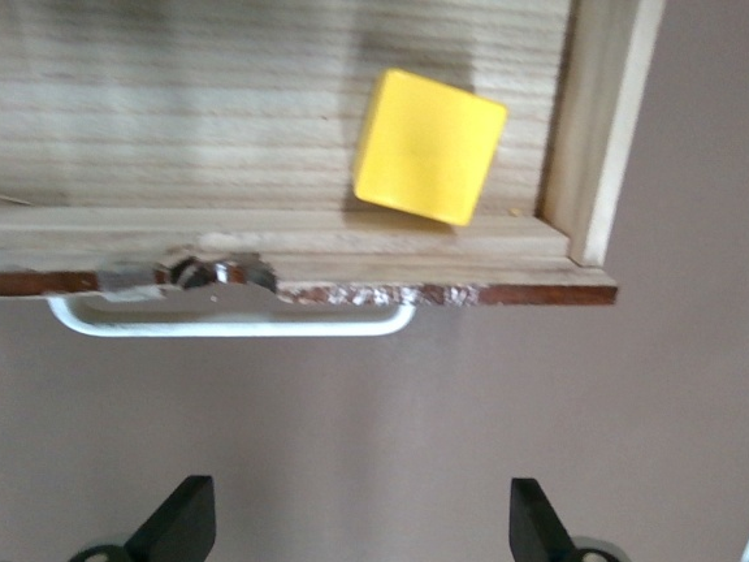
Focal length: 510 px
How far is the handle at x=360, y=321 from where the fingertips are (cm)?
It's 10.2 centimeters.
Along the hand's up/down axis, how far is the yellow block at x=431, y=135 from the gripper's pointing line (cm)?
It's 13.0 centimeters up.
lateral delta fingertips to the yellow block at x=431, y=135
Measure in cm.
Just about 2.5 centimeters right.
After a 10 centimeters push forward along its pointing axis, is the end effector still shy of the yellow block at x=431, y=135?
no
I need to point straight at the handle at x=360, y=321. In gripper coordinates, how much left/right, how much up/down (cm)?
The gripper should go 0.5 centimeters left and 5.3 centimeters up.
